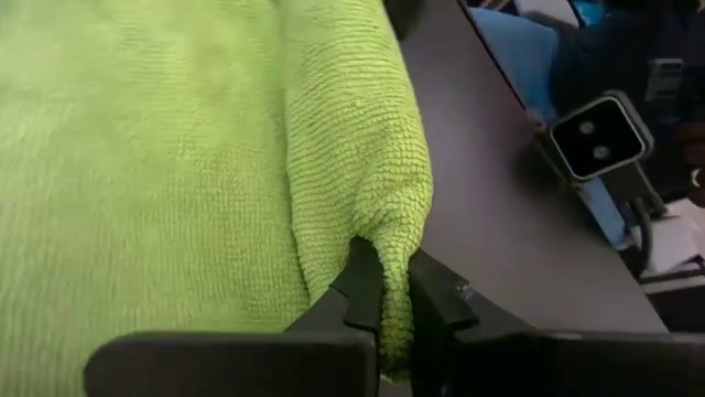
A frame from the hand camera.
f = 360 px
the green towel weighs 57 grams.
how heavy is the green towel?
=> 57 grams
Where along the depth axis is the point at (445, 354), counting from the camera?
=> 6.3 centimetres
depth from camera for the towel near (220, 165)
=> 13.1 centimetres
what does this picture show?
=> a dark gripper is pinching a fold of lime green towel over a dark grey surface.
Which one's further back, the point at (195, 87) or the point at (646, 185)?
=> the point at (646, 185)
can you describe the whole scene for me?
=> a lime green textured cloth fills the left side, and part of it is bunched up between the gripper's black fingers. to the right is a plain dark grey surface. past its edge there's a blurry background with something blue and a grey device with a black face and two round spots.
